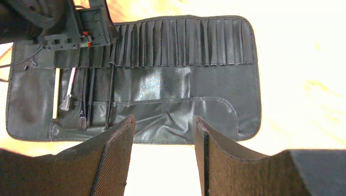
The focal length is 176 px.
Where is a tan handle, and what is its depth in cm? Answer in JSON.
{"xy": [56, 98], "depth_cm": 32.3}
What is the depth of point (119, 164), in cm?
10.2
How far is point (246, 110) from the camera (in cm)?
28.8
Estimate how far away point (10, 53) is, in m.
0.352
